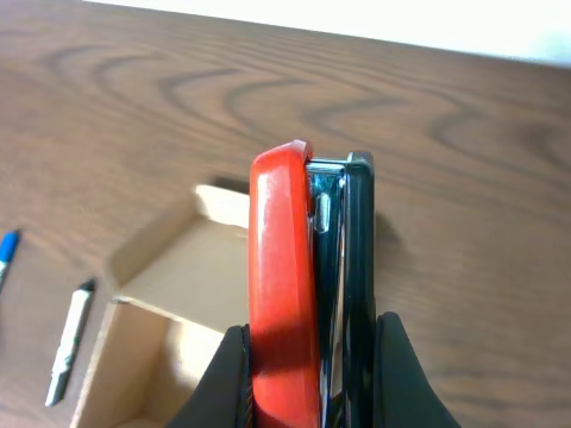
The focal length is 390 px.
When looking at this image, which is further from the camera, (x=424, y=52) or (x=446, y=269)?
(x=424, y=52)

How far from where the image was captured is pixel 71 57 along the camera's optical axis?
558 mm

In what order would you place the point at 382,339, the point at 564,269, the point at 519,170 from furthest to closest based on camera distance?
the point at 519,170 → the point at 564,269 → the point at 382,339

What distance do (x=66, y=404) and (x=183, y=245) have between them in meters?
0.25

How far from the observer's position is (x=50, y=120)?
549 mm

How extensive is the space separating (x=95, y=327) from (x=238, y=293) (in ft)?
0.73

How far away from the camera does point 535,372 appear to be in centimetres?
33.1

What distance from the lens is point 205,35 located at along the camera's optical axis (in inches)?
19.62

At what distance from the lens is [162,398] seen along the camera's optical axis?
1.401 feet

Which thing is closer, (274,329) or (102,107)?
(274,329)

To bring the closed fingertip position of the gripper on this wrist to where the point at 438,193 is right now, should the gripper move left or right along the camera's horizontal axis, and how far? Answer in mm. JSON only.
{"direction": "right", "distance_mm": 150}

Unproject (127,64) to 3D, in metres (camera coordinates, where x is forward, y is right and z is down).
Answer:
(0.526, -0.210, -0.200)

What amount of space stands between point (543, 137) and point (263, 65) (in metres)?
0.32

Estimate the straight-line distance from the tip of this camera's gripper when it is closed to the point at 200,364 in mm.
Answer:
364

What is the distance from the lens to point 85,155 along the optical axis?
1.708 feet

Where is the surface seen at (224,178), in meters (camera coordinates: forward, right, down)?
(0.456, -0.070, -0.041)

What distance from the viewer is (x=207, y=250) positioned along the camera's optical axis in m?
0.41

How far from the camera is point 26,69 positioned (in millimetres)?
581

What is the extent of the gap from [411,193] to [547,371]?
0.664 ft

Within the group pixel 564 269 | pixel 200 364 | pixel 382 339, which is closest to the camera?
pixel 382 339

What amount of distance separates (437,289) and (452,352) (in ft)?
0.20

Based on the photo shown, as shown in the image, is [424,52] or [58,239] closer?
[424,52]

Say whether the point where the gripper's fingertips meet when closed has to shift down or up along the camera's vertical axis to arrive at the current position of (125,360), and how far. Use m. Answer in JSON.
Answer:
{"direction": "down", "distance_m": 0.107}

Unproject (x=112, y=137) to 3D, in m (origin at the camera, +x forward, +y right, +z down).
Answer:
(0.513, -0.224, -0.100)

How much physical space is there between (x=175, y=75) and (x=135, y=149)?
107 millimetres

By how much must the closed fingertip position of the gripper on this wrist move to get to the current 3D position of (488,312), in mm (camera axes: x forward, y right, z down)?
(256, 186, 58)

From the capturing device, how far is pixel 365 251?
0.07 m
